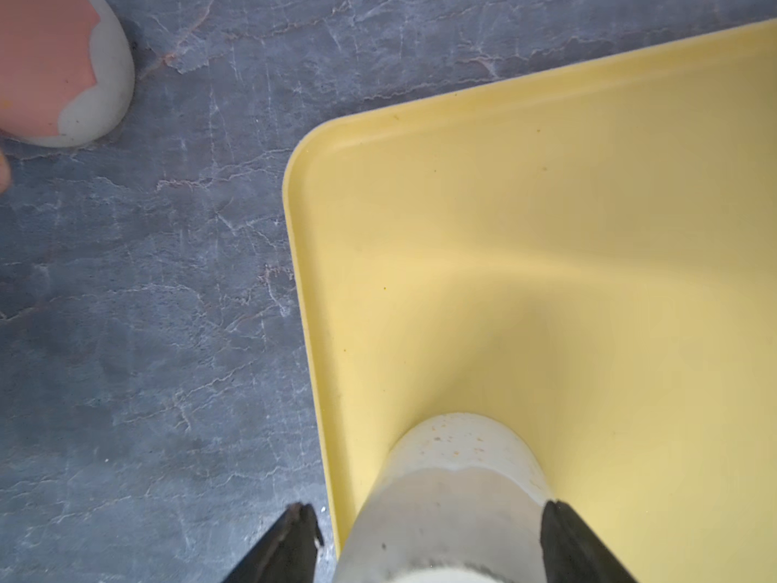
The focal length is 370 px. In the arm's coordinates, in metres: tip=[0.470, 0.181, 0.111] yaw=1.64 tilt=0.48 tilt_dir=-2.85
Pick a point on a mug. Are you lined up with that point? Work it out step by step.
Mug: pixel (449, 526)
Going straight down, the gripper lands at: (435, 467)
Gap right in the picture ≈ 0.005 m
Gap up in the picture ≈ -0.008 m
Picture right, in the arm's axes = (cos(yaw), sin(yaw)) = (cos(1.64), sin(1.64)) = (-0.069, 0.998)
Picture up, in the arm's axes = (-sin(yaw), cos(yaw)) = (-0.998, -0.069)
Move = gap right × picture right + gap up × picture up = 0.005 × (-0.069, 0.998) + (-0.008) × (-0.998, -0.069) = (0.008, 0.006) m
Goal = tip + move = (0.470, 0.181) + (0.008, 0.006) = (0.478, 0.187) m
Length of the move = √(0.008² + 0.006²) = 0.010 m
Lined up (within 0.02 m)? 0.010 < 0.02, so yes
